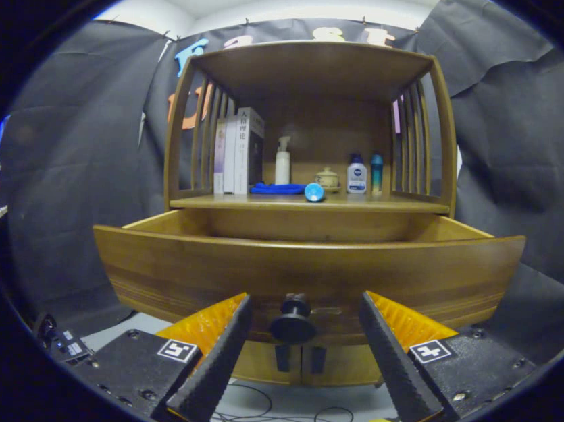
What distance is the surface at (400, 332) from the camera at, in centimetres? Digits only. 8.2
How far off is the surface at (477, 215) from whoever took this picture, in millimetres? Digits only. 635
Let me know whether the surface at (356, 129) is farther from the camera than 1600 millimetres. No
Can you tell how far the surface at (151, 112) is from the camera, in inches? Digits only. 38.6
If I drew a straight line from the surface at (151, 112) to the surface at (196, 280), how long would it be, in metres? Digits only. 1.309
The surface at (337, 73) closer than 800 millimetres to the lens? Yes
